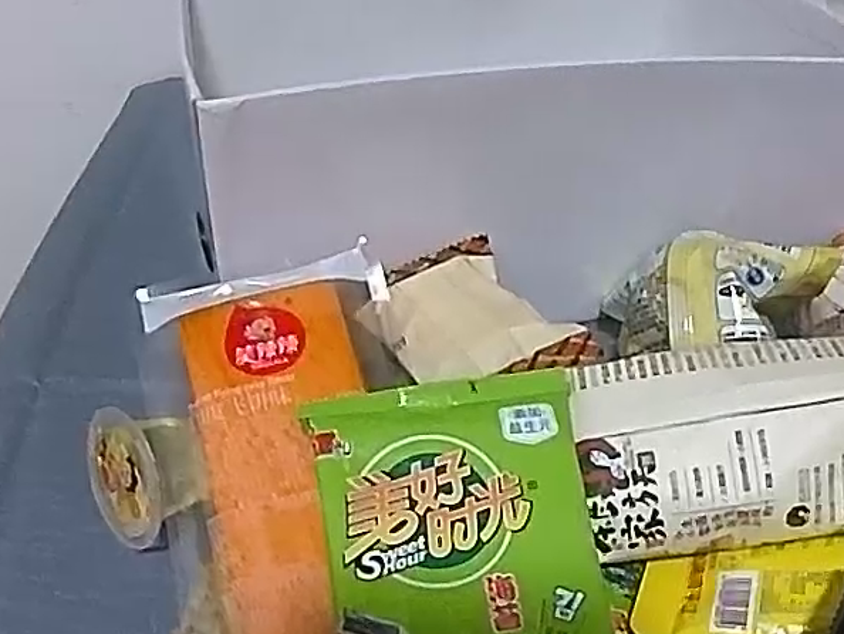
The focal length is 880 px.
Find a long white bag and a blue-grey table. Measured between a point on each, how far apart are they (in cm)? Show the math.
Long white bag: at (810, 445), depth ≈ 24.5 cm
Blue-grey table: at (14, 573), depth ≈ 26.3 cm
Difference in the image plane ≈ 26.0 cm
Depth difference = 26.3 - 24.5 = 1.8 cm
Straight-line distance = √(difference in the image plane² + depth difference²) = √(26.0² + 1.8²) = 26.1 cm
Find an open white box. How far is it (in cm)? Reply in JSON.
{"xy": [540, 132], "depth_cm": 29.9}
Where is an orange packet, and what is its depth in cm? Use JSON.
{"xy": [263, 459], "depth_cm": 24.8}
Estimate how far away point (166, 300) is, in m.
0.281
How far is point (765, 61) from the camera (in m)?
0.303
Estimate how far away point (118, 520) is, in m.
0.275
